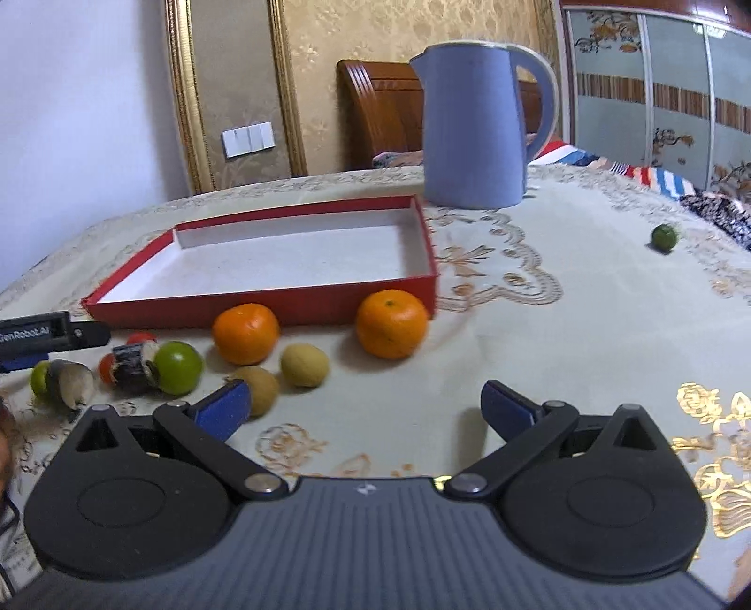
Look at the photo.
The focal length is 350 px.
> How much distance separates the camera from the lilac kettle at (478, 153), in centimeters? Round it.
41 centimeters
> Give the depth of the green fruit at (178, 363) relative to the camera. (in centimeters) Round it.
19 centimeters
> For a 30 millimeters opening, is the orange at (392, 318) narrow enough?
nope
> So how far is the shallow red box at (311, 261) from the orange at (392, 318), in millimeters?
163 millimeters
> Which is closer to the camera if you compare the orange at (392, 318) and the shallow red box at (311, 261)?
the orange
